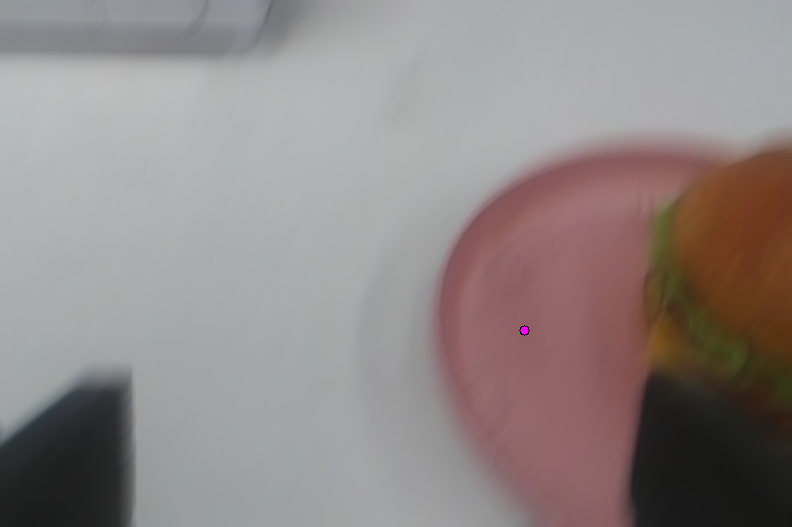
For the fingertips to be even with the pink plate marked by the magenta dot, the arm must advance 25.1 centimetres.
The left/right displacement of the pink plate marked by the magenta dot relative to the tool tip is 7.0 centimetres right.
